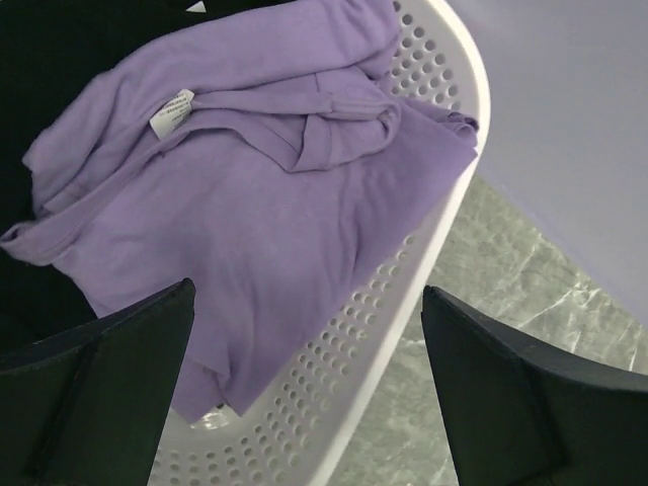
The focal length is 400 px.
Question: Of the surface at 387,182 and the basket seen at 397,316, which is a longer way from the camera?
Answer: The surface at 387,182, I'd say.

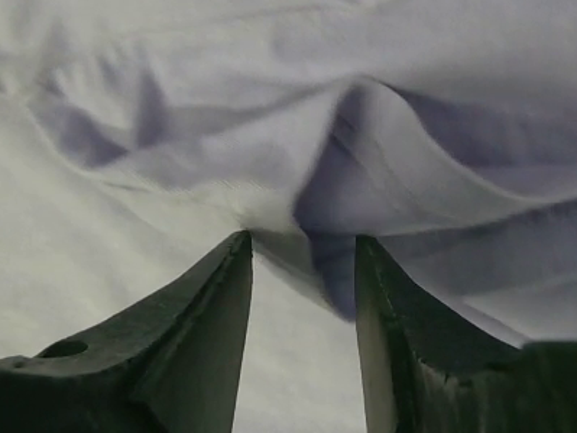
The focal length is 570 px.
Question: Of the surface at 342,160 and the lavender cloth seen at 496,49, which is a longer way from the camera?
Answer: The surface at 342,160, I'd say.

